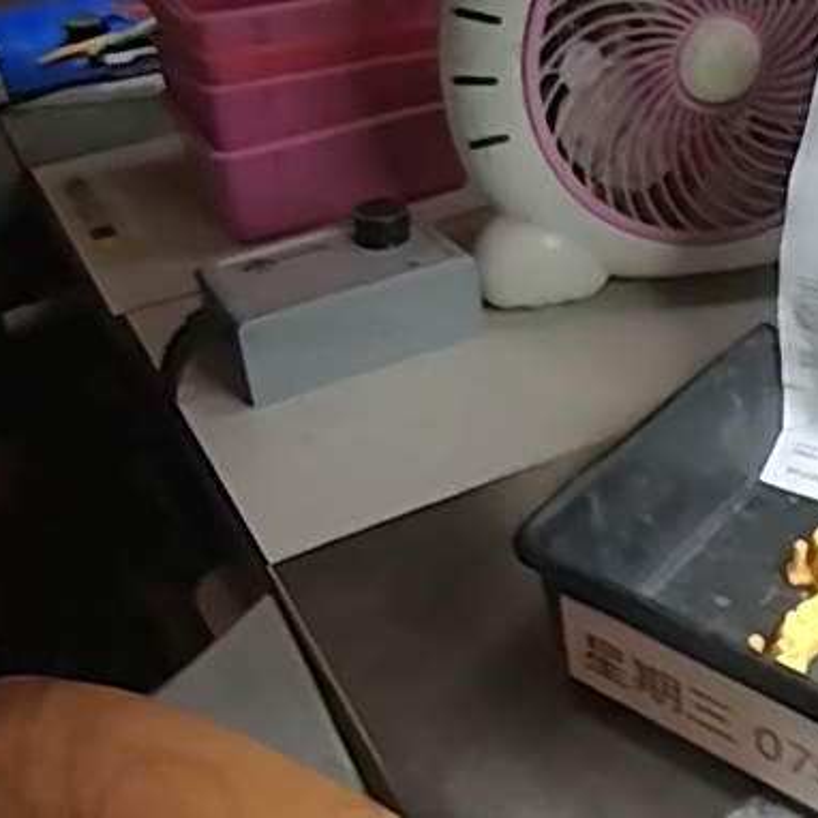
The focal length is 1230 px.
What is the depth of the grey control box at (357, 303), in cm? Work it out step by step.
Edge pixels: (219, 343), (473, 258)
Actual span ~ 14.0 cm
Span in pixels = sqrt((473 - 219)**2 + (343 - 258)**2) = 268 px
Distance = focal length * actual span / span in pixels = 1230 * 14.0 / 268 = 64.3 cm
